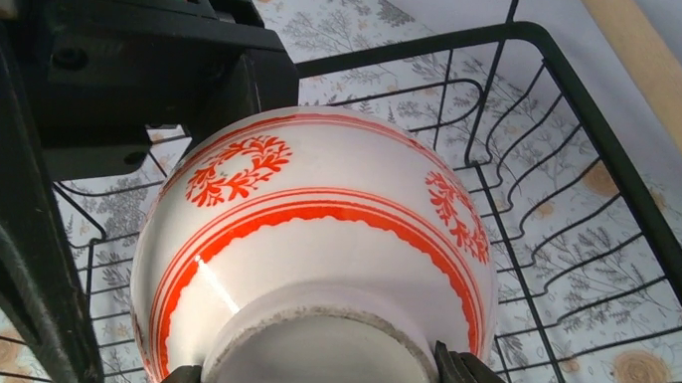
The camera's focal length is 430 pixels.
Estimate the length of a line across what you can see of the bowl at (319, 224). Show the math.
Actual span ≈ 9.5 cm
Opposite edges: (131, 289), (495, 289)
Span in pixels = 495 - 131 = 364 px
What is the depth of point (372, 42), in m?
0.512
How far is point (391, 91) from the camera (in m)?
0.479
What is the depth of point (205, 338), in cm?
9.2
